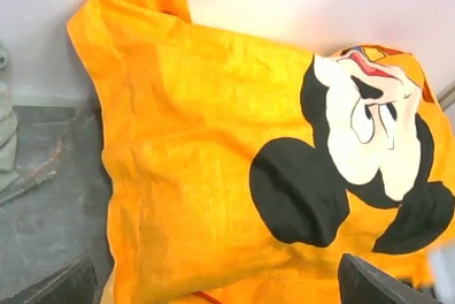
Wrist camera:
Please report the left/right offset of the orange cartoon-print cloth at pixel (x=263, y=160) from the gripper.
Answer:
Right 50 mm.
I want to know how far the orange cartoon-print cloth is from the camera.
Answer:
~496 mm.
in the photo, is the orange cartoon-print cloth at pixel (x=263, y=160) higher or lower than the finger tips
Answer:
Higher.
